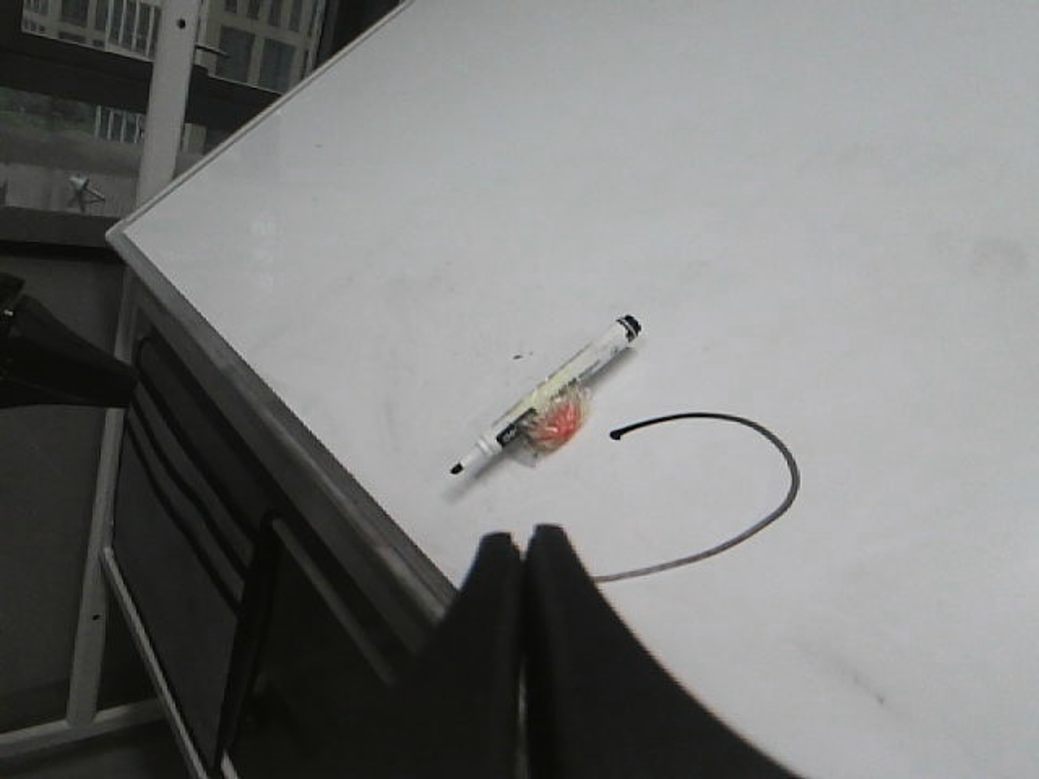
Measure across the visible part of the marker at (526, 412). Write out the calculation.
True size: about 13.6 cm
Edge pixels: (454, 473), (636, 321)
Size in pixels = sqrt((636 - 454)^2 + (473 - 321)^2) = 237 px
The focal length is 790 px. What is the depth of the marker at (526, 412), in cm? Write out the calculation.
Distance from the camera = focal length * true size / size in pixels = 790 * 13.6 / 237 = 45.3 cm
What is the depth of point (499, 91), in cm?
73.7
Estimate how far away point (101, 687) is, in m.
1.170
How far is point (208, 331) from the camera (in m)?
0.674
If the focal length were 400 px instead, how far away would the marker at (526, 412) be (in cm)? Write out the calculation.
Distance from the camera = focal length * true size / size in pixels = 400 * 13.6 / 237 = 23.0 cm
